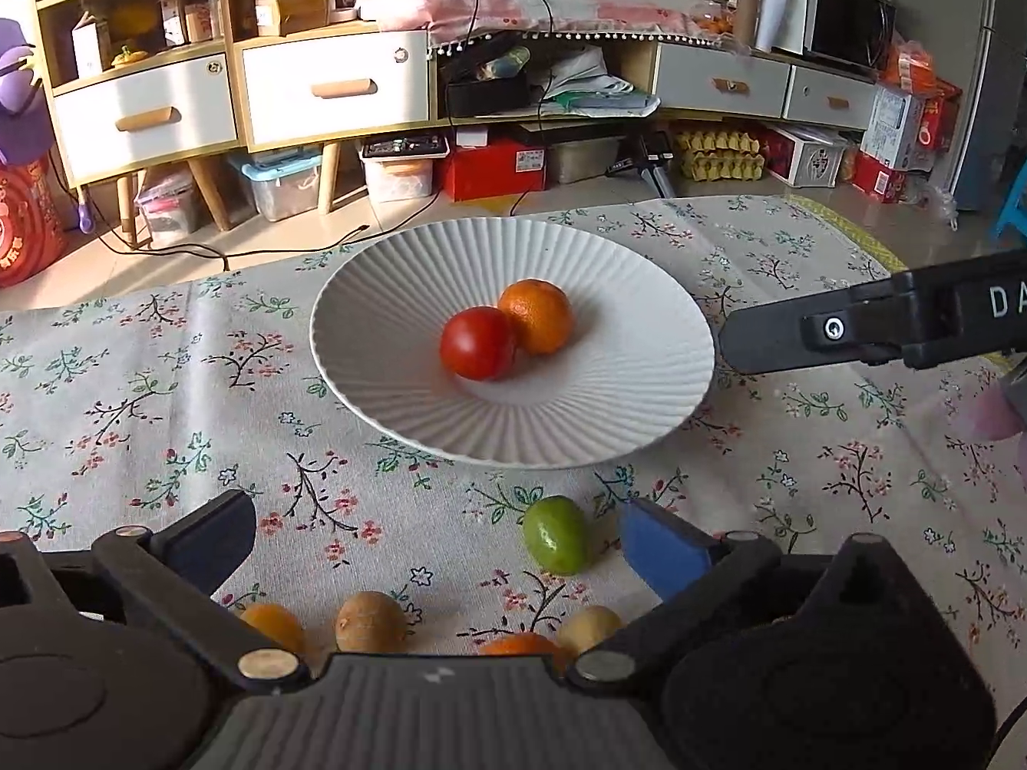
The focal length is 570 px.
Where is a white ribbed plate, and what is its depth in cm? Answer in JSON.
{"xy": [632, 373], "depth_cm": 28.3}
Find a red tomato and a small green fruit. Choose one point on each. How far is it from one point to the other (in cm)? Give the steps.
Red tomato: at (478, 338), depth ≈ 28.1 cm
Small green fruit: at (555, 530), depth ≈ 21.5 cm
Offset across the image ≈ 8.2 cm
Depth offset = 28.1 − 21.5 = 6.6 cm
Total distance = √(offset across the image² + depth offset²) = √(8.2² + 6.6²) = 10.5 cm
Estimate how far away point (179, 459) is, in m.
0.266
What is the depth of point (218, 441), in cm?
26.9
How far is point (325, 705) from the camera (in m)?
0.053
